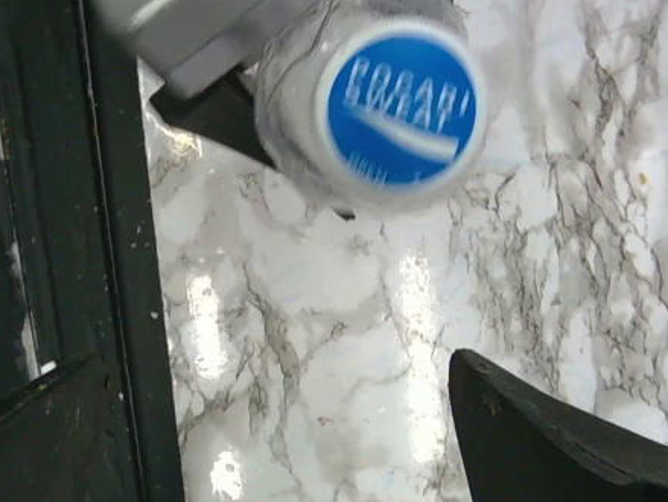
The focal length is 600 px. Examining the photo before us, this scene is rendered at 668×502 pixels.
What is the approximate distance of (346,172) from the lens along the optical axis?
102mm

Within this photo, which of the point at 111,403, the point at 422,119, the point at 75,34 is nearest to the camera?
the point at 422,119

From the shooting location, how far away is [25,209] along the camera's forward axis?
0.408m

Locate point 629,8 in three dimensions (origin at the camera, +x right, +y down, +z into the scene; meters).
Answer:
(0.187, -0.153, 0.396)

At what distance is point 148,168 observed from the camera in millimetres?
414

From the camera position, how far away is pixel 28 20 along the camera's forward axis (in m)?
0.393

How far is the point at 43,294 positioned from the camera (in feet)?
1.366

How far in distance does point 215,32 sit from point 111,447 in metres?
0.394

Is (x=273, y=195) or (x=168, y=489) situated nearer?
(x=273, y=195)

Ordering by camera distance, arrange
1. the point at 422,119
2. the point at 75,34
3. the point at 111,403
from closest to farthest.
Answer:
1. the point at 422,119
2. the point at 75,34
3. the point at 111,403

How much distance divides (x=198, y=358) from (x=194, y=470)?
0.088m

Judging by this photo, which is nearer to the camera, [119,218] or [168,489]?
[119,218]

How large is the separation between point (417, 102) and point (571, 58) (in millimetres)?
346

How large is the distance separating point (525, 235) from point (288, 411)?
207 mm

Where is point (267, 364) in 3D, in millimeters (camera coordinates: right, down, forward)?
(-48, 82, 424)

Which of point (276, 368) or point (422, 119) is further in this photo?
point (276, 368)

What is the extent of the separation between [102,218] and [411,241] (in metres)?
0.218

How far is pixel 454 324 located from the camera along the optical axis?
1.381 ft

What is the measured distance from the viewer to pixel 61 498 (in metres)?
0.114

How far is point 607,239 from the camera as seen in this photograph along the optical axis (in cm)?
41.4

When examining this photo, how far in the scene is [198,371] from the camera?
0.425 metres

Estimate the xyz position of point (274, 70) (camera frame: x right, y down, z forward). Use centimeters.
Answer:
(-1.3, -4.0, 13.6)

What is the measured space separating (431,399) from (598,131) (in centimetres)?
21.3
